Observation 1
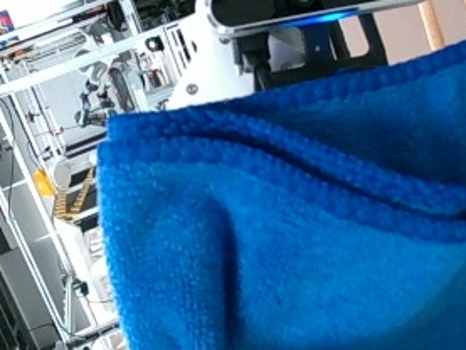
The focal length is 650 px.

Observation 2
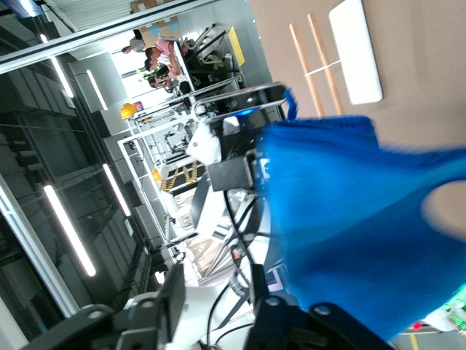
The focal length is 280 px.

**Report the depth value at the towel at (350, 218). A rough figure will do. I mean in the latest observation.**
The camera is 7 in from the towel at (350, 218).

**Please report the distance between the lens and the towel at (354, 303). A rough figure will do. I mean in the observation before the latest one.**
Depth: 6 in.

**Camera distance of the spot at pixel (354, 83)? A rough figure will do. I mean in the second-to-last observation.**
Somewhere near 6 in.

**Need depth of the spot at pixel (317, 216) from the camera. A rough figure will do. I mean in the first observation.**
Roughly 6 in.

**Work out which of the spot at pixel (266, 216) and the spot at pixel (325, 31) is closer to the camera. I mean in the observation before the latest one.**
That's the spot at pixel (266, 216).

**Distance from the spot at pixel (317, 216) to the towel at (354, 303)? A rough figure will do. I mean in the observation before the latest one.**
I'd say 1 in.

